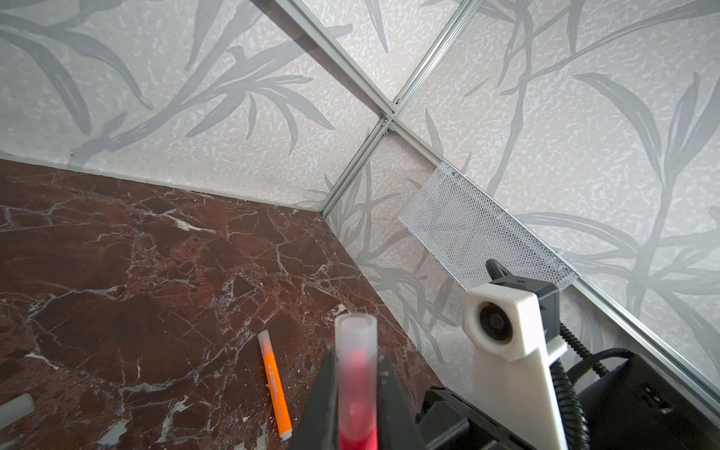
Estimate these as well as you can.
- Compare the depth of the point at (352, 414) and the point at (259, 366); which is closer to the camera?
a: the point at (259, 366)
b: the point at (352, 414)
- b
- Verify: the point at (301, 95) has smaller depth from the camera than the point at (89, 320).
a: No
b: Yes
- a
- How far off is the point at (89, 320) from the point at (453, 203)?
a: 14.5 in
b: 26.8 in
c: 49.2 in
- b
- Is the point at (212, 372) or the point at (453, 203) the nearer one?
a: the point at (453, 203)
b: the point at (212, 372)
- b
- Please report the distance between the lens and the point at (166, 136).
a: 18.6 in
b: 9.8 in
- a
- Report the point-to-point distance between the point at (352, 414) and the point at (166, 136).
a: 13.2 in
b: 22.7 in
- b
